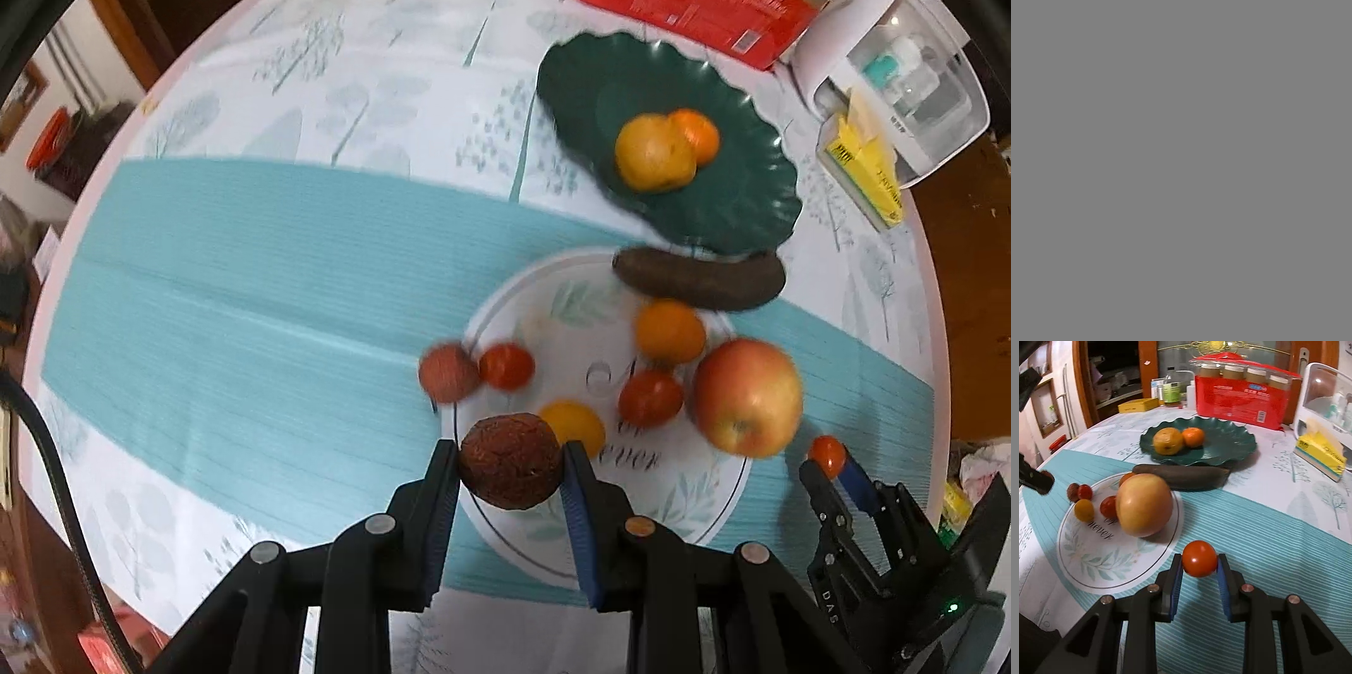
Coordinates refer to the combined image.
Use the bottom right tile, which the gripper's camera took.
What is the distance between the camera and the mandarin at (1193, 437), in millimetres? approximately 268 millimetres
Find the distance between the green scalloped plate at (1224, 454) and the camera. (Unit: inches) approximately 10.8 inches
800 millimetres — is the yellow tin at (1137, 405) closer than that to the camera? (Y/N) Y
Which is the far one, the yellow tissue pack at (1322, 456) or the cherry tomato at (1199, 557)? the yellow tissue pack
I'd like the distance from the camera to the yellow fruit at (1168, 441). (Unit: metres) approximately 0.251 metres
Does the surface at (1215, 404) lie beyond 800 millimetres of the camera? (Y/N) N
